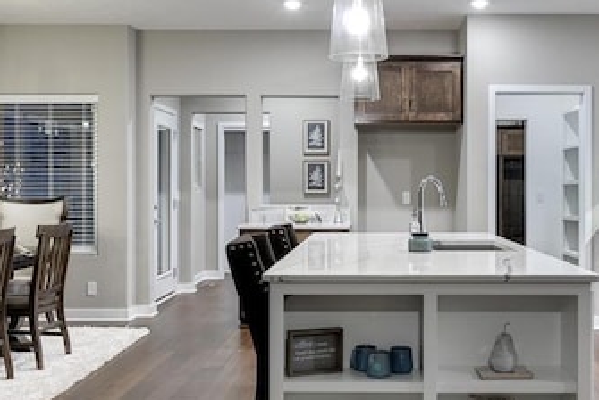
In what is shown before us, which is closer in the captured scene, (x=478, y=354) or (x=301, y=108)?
(x=478, y=354)

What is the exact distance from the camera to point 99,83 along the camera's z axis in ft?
22.0

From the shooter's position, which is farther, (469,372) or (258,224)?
(258,224)

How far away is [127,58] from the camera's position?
6663mm

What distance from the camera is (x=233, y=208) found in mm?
9752

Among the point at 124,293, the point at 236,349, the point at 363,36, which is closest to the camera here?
the point at 363,36

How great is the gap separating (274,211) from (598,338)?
10.5 ft

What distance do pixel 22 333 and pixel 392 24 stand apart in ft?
13.3

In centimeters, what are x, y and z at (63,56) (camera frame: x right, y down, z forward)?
(-219, -135, 674)

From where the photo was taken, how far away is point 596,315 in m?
5.86

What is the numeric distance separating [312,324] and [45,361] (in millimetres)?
2892

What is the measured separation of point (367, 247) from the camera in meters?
3.68

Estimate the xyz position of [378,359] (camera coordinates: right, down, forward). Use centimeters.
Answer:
(30, 61, 265)

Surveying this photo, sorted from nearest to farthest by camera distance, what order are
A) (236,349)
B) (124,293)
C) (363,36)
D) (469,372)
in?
1. (469,372)
2. (363,36)
3. (236,349)
4. (124,293)

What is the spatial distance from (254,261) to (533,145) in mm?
6129

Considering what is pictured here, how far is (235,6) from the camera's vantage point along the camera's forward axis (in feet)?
19.3

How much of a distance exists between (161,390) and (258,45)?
364 cm

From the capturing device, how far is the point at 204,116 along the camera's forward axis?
9.12 metres

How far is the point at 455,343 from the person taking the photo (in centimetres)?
276

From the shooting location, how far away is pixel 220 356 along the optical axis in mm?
5099

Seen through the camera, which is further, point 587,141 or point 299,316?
point 587,141

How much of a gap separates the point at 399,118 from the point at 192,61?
2103mm

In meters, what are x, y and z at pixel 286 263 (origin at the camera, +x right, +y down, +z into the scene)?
(-0.05, 0.26, 2.90)
